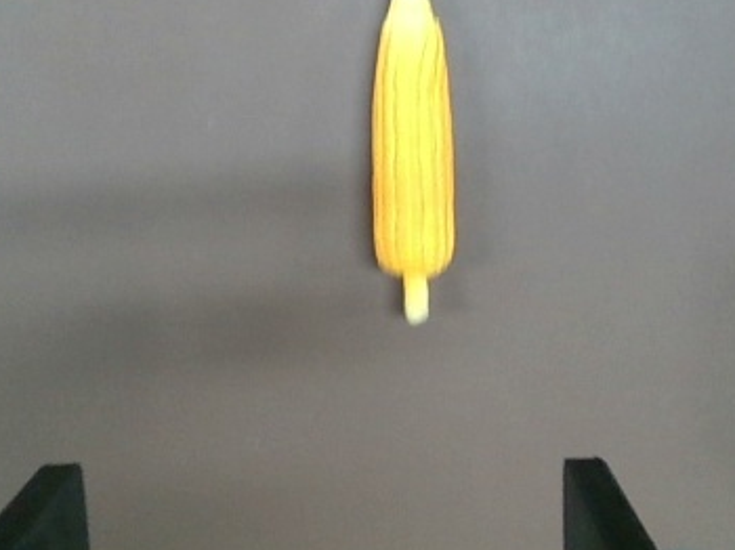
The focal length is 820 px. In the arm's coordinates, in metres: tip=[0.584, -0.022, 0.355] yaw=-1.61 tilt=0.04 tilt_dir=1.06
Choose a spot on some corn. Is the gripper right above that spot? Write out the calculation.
Corn: pixel (410, 99)
Going straight down, the gripper lands at: (375, 222)
Offset right in the picture ≈ 0.021 m
Offset up in the picture ≈ 0.072 m
Picture right, in the arm's axes = (cos(yaw), sin(yaw)) = (cos(-1.61), sin(-1.61)) = (-0.039, -0.999)
Picture up, in the arm's axes = (-sin(yaw), cos(yaw)) = (0.999, -0.039)
Move = offset right × picture right + offset up × picture up = 0.021 × (-0.039, -0.999) + 0.072 × (0.999, -0.039) = (0.071, -0.024) m
Target = tip + move = (0.584, -0.022) + (0.071, -0.024) = (0.655, -0.046) m
Distance to move = √(0.071² + (-0.024)²) = 0.075 m
Lined up (within 0.02 m)? 0.075 ≥ 0.02, so no
